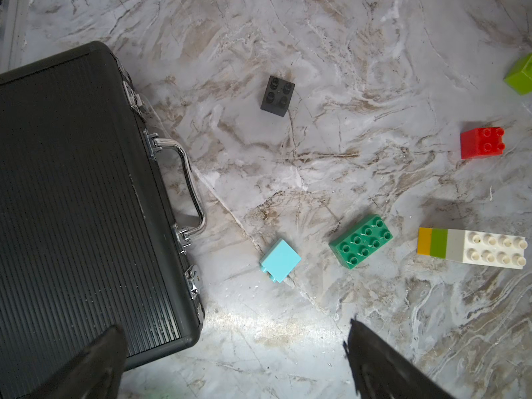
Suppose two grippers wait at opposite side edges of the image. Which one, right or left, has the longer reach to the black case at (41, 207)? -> right
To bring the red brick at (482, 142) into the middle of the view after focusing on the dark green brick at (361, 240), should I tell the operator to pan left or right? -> right
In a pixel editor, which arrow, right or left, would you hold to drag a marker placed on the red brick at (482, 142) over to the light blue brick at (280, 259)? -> left
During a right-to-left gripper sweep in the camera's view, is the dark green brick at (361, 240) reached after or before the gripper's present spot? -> before
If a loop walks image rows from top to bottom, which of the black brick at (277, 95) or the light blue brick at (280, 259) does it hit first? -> the black brick
